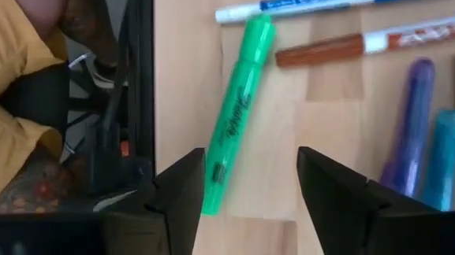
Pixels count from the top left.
In the gripper's own coordinates, how far up or down is the black frame rail at (140, 75) from its approach axis?
Answer:
Just 1.8 cm up.
The black frame rail at (140, 75) — left of the gripper or not?
Answer:
Yes
would 10 cm of forward travel leave the gripper short of the black frame rail at (140, 75)
Answer:
No
